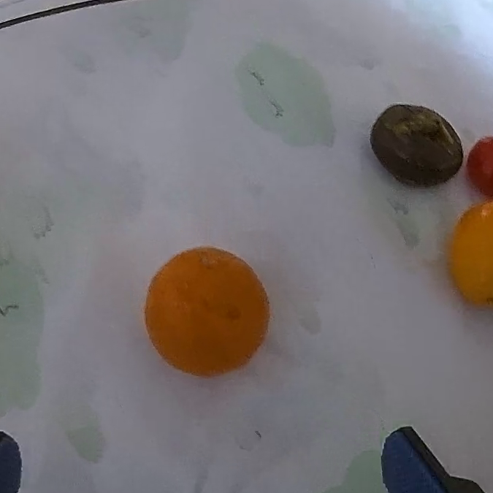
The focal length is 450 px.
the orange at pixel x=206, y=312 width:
37 mm
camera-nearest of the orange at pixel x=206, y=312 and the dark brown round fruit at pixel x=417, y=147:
The orange
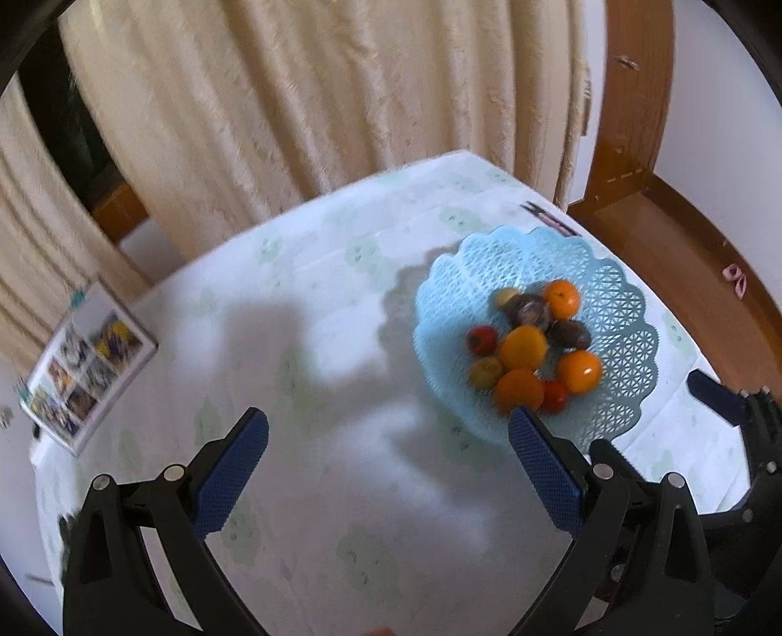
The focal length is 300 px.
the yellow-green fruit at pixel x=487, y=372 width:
28 mm
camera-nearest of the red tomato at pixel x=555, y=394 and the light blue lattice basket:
The red tomato
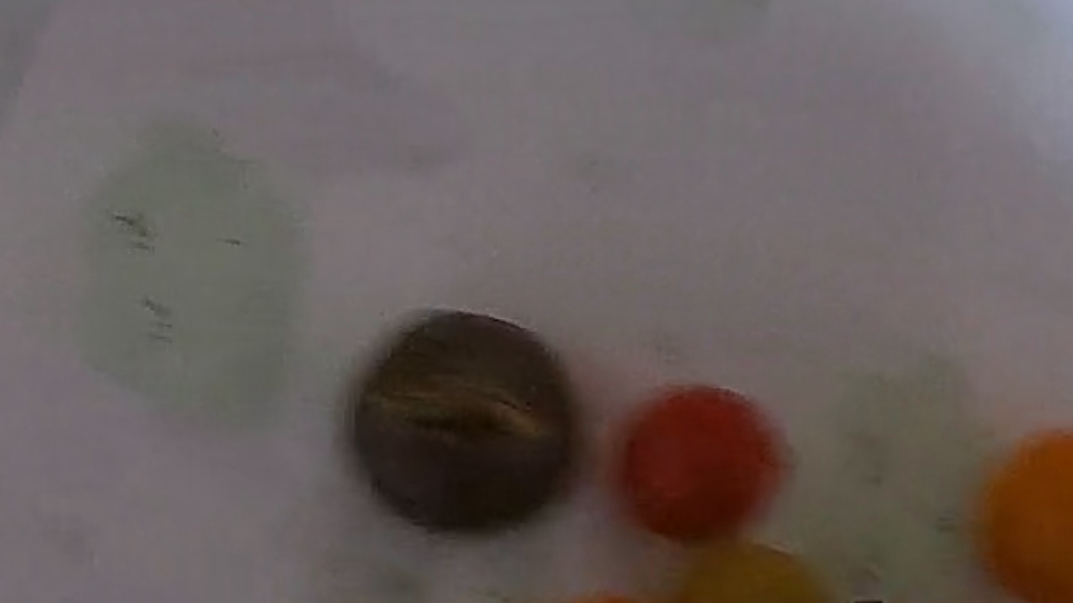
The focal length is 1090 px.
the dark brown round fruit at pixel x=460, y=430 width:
39 mm
